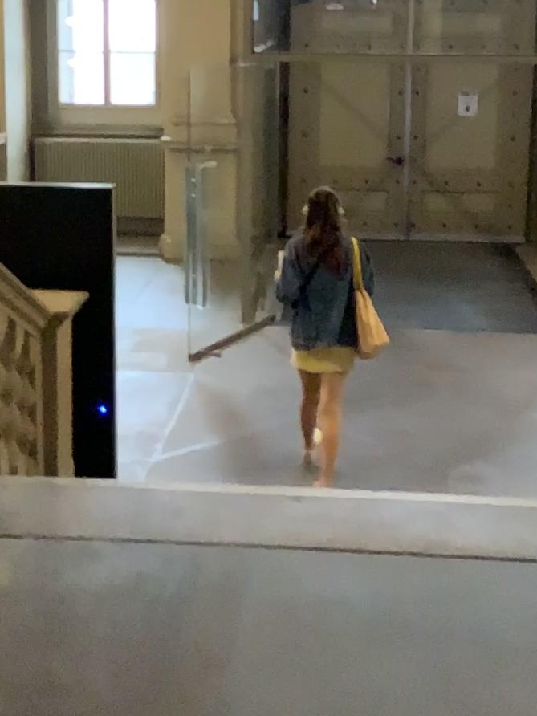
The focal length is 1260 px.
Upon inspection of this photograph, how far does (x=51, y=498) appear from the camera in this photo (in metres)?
3.80

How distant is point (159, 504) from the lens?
378cm

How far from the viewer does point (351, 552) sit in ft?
11.5

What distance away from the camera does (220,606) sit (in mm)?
3189

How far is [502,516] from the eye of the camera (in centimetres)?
369
